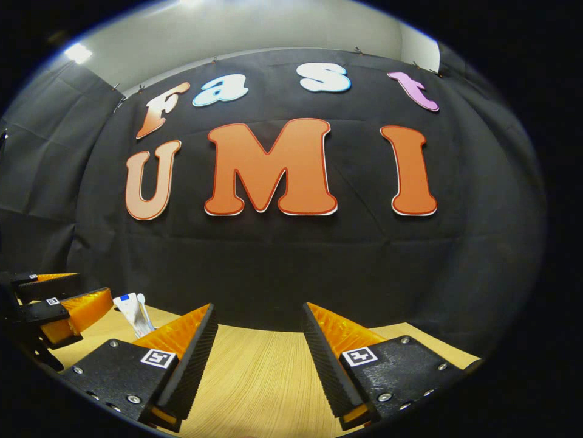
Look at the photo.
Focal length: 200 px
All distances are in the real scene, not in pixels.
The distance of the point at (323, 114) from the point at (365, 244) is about 418 mm.
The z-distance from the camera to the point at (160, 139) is 500 mm.
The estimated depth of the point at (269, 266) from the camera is 462 mm.
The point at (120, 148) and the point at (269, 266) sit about 774 mm from each other.
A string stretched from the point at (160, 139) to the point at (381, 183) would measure 699 mm.
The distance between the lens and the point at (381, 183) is 462 mm.
